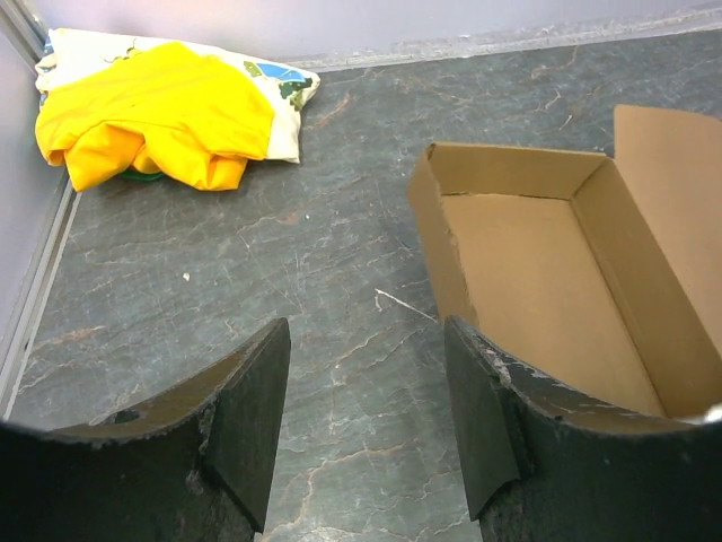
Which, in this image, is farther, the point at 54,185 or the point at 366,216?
the point at 54,185

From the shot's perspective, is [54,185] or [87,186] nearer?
[87,186]

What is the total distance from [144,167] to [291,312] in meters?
0.233

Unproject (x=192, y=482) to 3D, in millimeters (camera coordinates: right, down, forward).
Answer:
(-27, 33, 67)

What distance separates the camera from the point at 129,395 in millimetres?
397

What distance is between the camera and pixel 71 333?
43.5 centimetres

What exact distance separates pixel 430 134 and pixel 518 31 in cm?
22.9

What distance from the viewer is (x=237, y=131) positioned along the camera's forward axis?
0.481 meters

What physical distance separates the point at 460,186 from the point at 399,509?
0.861 feet

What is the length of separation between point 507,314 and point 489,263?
0.144ft

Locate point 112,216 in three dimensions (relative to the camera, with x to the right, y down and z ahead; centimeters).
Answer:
(-30.2, -6.4, 51.5)

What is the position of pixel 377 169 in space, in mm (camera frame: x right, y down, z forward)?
(11, -119, 525)

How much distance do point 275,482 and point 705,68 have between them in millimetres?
730

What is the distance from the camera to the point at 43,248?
0.523 meters

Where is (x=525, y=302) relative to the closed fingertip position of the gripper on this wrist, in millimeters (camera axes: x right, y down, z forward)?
(131, 7, 209)

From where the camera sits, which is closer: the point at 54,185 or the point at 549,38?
the point at 54,185

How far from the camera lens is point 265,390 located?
112mm

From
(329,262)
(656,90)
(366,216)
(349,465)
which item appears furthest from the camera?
(656,90)

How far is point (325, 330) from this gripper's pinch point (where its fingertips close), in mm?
276

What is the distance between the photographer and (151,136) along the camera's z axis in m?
0.436

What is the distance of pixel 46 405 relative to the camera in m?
0.398

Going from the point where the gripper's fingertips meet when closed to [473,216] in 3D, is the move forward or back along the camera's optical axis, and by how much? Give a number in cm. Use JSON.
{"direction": "forward", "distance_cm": 22.6}

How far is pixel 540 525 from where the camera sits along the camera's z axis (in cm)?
7.1

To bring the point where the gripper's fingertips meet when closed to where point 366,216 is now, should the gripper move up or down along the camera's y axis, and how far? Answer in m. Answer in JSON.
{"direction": "up", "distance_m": 0.079}

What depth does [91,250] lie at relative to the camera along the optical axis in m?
0.490

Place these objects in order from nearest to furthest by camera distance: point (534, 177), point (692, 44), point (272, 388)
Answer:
point (272, 388) → point (534, 177) → point (692, 44)
